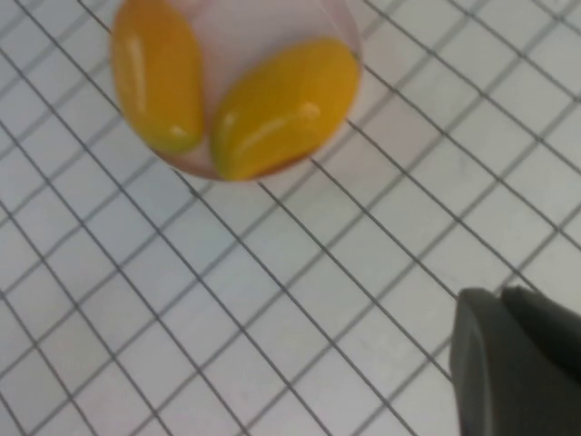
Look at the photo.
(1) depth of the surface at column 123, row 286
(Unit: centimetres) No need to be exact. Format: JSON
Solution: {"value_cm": 39}
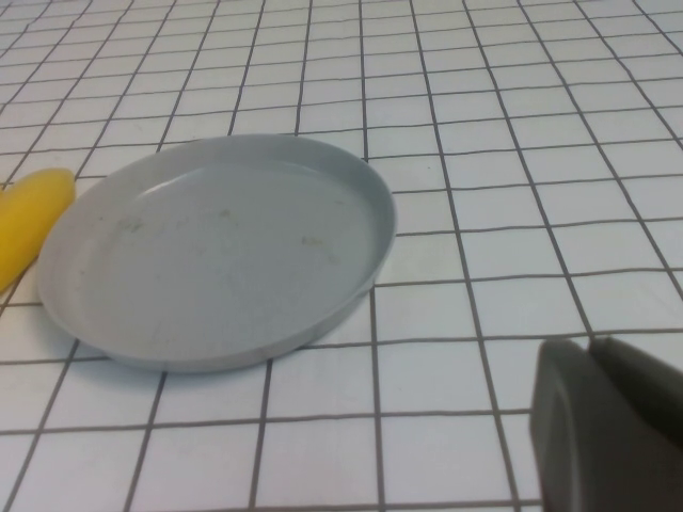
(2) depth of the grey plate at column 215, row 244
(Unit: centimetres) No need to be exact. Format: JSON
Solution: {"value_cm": 34}
